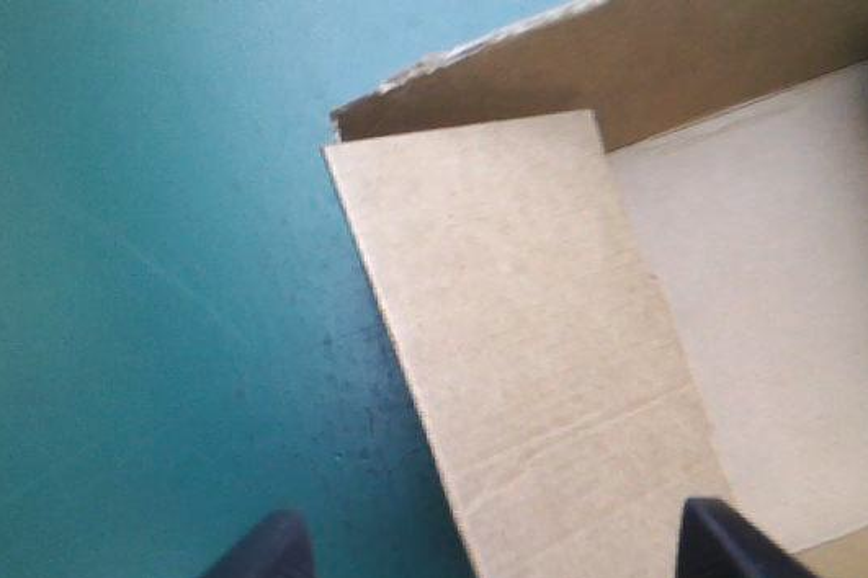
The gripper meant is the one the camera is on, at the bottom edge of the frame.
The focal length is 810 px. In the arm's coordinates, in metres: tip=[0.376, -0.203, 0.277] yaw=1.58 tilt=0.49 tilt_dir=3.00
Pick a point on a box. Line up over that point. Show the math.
Box: at (666, 248)
Going straight down, the gripper lands at: (454, 492)
Offset right in the image ≈ 0.087 m
Offset up in the image ≈ 0.094 m
Image right, in the arm's axes = (cos(yaw), sin(yaw)) = (cos(1.58), sin(1.58)) = (-0.009, 1.000)
Image up, in the arm's axes = (-sin(yaw), cos(yaw)) = (-1.000, -0.009)
Move = offset right · image right + offset up · image up = 0.087 · (-0.009, 1.000) + 0.094 · (-1.000, -0.009) = (-0.095, 0.086) m
Goal = tip + move = (0.376, -0.203) + (-0.095, 0.086) = (0.281, -0.117) m
Length of the move = √((-0.095)² + 0.086²) = 0.128 m
Lined up already (within 0.02 m)? 0.128 ≥ 0.02, so no
